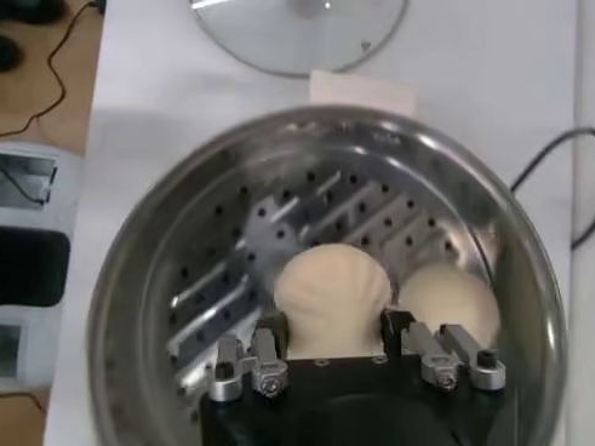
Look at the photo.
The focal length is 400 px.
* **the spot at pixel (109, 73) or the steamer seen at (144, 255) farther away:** the spot at pixel (109, 73)
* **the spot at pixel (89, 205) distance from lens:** 0.458 metres
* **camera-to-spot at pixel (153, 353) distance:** 0.301 metres
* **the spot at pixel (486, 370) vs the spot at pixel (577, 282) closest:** the spot at pixel (486, 370)
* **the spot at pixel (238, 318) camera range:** 0.308 metres
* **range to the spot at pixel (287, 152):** 0.292 metres
